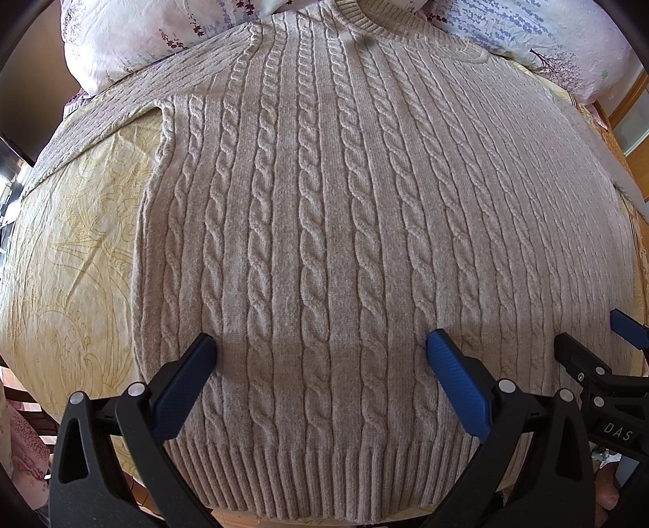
What's the depth of the surface at (x=148, y=216) in this frame? Report lengths in meters. Leave out the unit.
0.110
So which is further, the surface at (x=138, y=284) or the surface at (x=454, y=381)?
surface at (x=138, y=284)
Please give distance of the surface at (x=454, y=381) from the surface at (x=148, y=216). Report lengths in meters. Leave out the unit.
0.163
Need depth of the surface at (x=416, y=304) from the camera. Report lengths in meters. Leave out the unit.
0.109
